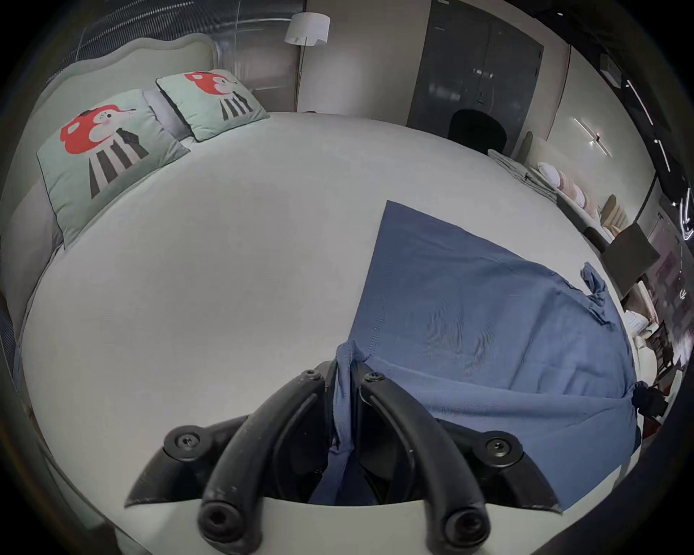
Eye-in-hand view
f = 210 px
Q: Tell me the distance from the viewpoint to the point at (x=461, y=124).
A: Approx. 47.1 in
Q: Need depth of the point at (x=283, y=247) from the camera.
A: Approx. 7.4 in
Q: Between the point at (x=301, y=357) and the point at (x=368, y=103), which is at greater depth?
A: The point at (x=368, y=103)
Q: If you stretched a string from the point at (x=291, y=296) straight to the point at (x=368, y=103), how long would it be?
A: Approx. 104.8 in
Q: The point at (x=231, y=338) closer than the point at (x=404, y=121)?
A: Yep
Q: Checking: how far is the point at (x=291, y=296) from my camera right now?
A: Approx. 6.1 in
